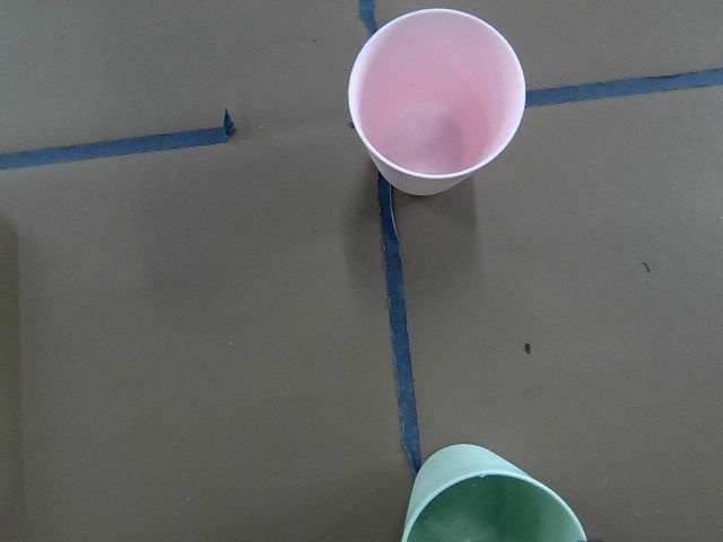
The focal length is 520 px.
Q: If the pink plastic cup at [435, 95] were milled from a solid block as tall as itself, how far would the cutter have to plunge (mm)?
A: 80
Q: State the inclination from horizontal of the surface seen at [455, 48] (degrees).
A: 83
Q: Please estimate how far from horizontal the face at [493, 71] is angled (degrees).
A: 82
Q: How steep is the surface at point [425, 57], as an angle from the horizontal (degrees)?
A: 83
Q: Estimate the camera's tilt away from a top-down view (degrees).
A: 5
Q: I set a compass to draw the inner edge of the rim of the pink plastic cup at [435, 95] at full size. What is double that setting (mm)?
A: 71
